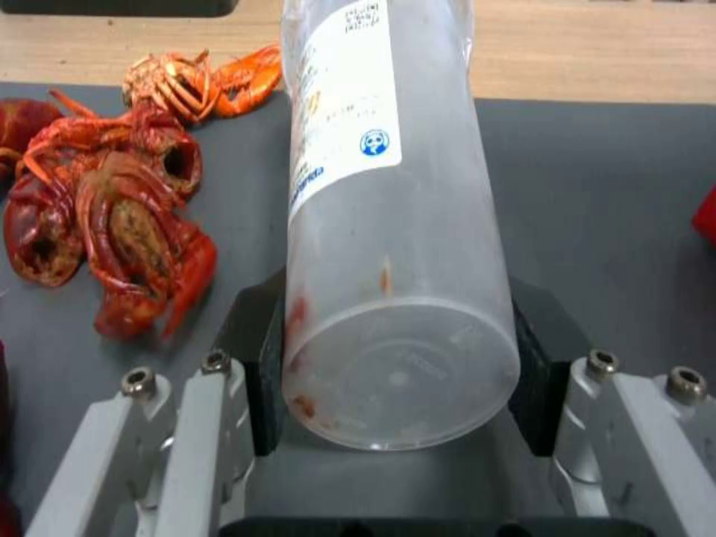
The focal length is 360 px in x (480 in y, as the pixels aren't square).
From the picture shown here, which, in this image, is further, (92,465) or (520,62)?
(520,62)

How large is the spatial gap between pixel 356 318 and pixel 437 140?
0.044m

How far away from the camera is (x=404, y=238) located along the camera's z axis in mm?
85

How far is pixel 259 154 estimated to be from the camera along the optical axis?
21.0 cm

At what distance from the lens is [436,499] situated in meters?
0.104

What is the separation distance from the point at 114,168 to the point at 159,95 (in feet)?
0.231

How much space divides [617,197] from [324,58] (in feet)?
0.547

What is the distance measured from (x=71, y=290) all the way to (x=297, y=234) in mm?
108

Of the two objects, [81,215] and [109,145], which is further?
[109,145]

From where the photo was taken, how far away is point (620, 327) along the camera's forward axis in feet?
0.460

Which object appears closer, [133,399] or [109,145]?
[133,399]

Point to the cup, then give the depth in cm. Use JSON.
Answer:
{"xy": [387, 186], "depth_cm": 9.1}

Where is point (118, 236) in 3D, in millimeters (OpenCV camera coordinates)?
(-90, -9, 135)

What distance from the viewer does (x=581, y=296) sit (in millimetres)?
150

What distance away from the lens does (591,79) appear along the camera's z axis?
0.289 metres

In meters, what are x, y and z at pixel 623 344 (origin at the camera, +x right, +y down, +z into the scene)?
(0.099, 0.022, 0.136)

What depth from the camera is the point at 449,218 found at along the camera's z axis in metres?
0.090

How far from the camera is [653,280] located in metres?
0.155
